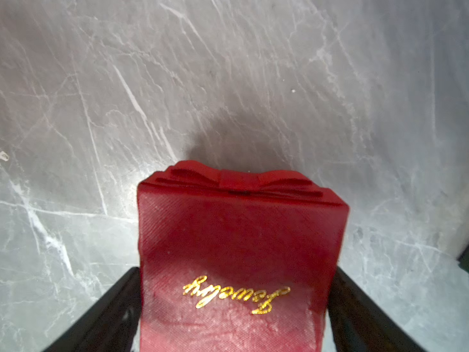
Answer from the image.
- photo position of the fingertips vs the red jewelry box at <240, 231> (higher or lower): lower
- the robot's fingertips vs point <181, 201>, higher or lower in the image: lower
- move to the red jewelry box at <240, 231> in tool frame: 0.2 centimetres right; 2.7 centimetres up; 0.1 centimetres back
